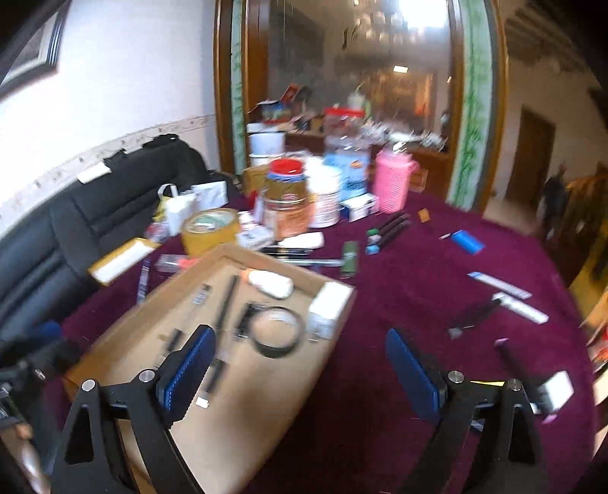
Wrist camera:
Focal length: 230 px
**Question:** Can you tell how far point (274,65) is from the camera (mm)? A rough figure will do.
**Answer:** Approx. 1155mm

**Question:** I'd like the distance from the camera to point (268,323). Measure in mm. A rough figure will do.
**Answer:** Approx. 261mm

**Question:** What's the range from the camera to point (190,110) (mm)? A rough figure will do.
**Answer:** Approx. 1329mm

**Question:** Identify whichever of point (266,240) and point (318,70) lies farther from the camera.
**Answer:** Point (318,70)

**Question:** Tell me the distance from the viewpoint to point (460,271). Measure in mm. A rough figure will do.
**Answer:** Approx. 344mm

**Question:** Can you tell how far point (146,264) is from the camera (mm)? A rough figure will do.
**Answer:** Approx. 345mm

**Question:** Calculate the distance from point (190,110) to point (274,65). Measure in mm. A rough figure will do.
**Answer:** Approx. 698mm

